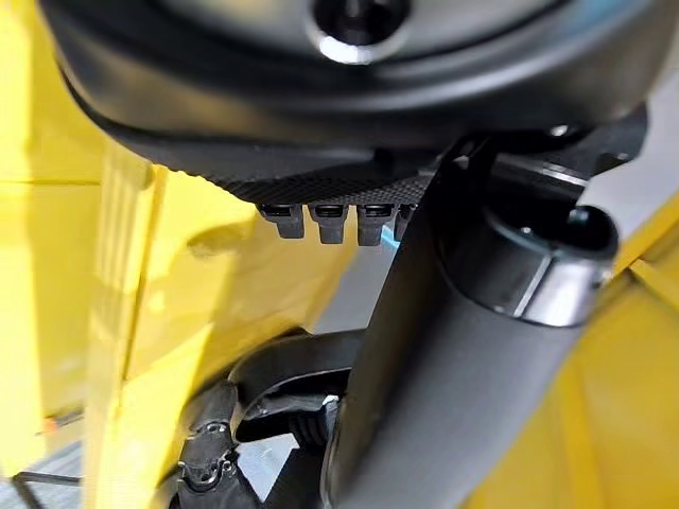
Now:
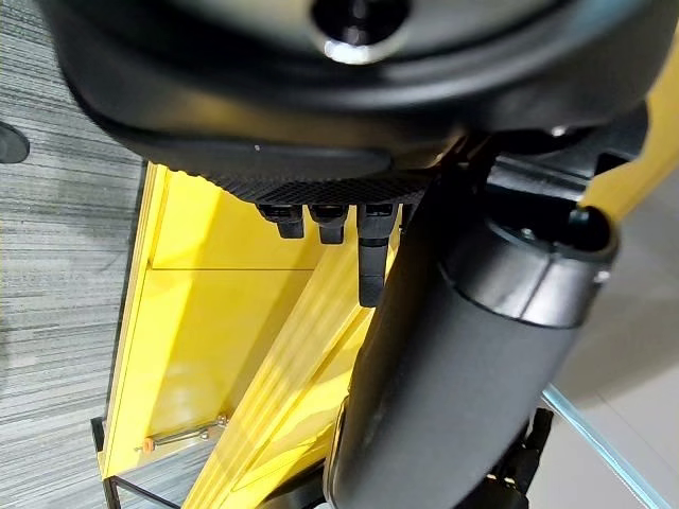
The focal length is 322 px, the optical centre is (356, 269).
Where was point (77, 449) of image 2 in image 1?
out of view
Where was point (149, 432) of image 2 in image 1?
[46, 410]
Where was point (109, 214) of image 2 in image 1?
out of view
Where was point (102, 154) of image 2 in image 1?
out of view
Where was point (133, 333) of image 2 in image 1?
out of view
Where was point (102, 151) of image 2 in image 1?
out of view
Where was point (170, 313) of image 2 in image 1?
[16, 252]
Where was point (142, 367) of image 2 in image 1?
[2, 329]
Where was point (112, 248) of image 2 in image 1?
out of view
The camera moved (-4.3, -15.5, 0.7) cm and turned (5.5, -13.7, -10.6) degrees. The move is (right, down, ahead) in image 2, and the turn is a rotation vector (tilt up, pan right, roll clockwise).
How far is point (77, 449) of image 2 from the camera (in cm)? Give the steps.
Same point in image 1: out of view, so can't triangulate
Depth by eye ≈ 114.3 cm
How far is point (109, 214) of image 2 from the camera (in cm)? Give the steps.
Same point in image 1: out of view, so can't triangulate
Depth by eye ≈ 68.0 cm
